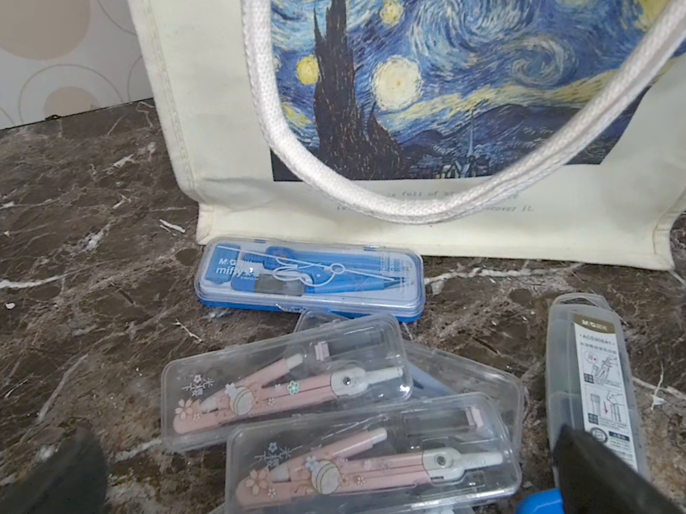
> The gripper won't move. Which way, right or left in this image, does the blue-based case located at 255,275 have to travel to get in line with it?
Right
> If you start at the blue-based case located at 255,275 and move toward the labelled case located at 336,366 in the picture, do you go down or up?
Down
> Determine whether a 32 centimeters forward translation of the gripper moves the fingertips beyond the point level with the blue-based case located at 255,275. Reply YES or NO.
YES
> Moving the gripper 25 centimeters ahead, are its fingertips left short of the labelled case located at 336,366? Reply YES or NO.
NO
